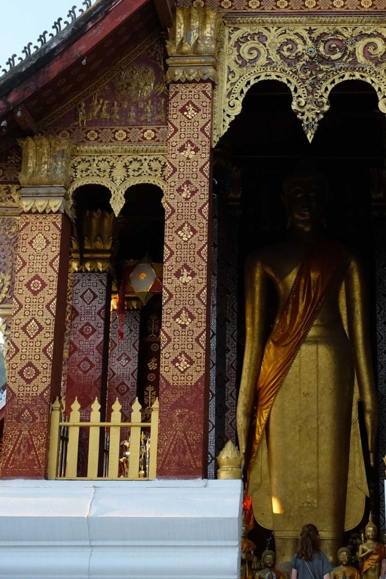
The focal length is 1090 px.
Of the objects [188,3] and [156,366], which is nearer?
[188,3]

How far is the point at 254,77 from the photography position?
8.36 m

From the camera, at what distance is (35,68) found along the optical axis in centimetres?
775

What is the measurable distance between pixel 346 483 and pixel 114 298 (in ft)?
9.68

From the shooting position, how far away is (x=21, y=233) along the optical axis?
8.33 metres

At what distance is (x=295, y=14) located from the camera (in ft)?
27.5

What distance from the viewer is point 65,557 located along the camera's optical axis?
7.57 metres

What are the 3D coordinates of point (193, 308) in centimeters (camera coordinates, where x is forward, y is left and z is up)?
(798, 0, -13)

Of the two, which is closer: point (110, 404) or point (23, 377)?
point (23, 377)

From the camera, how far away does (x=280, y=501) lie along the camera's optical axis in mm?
9832

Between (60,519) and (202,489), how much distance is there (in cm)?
96

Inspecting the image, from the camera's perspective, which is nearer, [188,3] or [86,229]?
[188,3]

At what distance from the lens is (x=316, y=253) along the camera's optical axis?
33.9 feet

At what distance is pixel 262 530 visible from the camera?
10.2m

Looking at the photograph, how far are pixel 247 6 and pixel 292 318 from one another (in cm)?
310

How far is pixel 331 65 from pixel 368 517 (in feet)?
13.6

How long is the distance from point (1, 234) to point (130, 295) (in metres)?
2.75

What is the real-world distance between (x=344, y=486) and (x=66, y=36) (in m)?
4.72

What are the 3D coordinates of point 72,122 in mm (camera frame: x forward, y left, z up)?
(8489, 940, 1306)

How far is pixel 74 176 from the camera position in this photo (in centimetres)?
845

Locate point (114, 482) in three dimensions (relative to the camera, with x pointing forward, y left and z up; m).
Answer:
(7.78, 0.53, -1.33)
